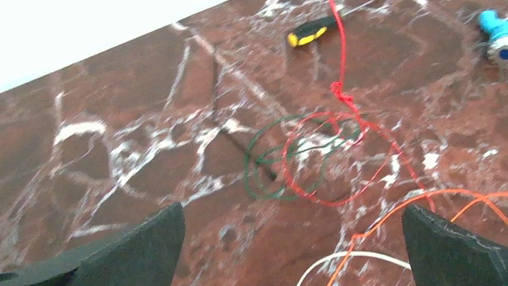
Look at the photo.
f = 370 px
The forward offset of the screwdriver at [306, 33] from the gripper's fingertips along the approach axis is 352 mm.
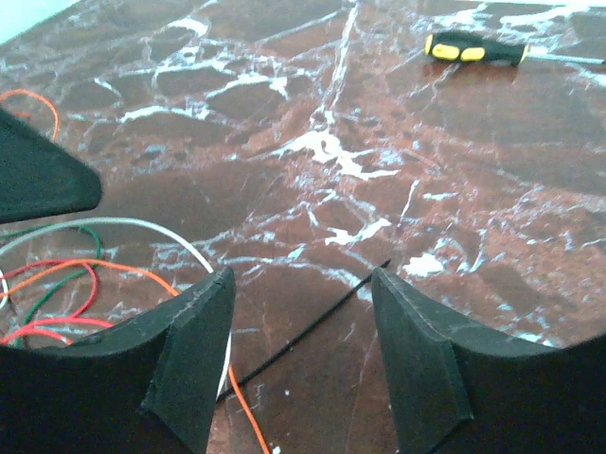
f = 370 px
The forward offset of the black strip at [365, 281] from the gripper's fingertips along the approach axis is 31 mm.
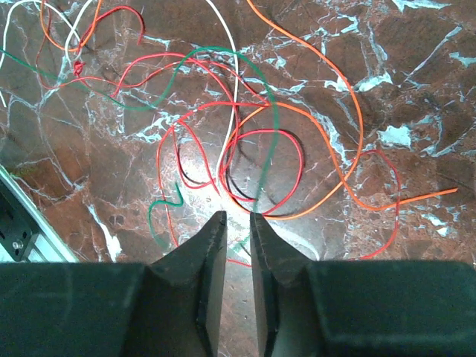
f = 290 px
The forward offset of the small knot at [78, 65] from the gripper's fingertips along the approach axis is 195 mm.
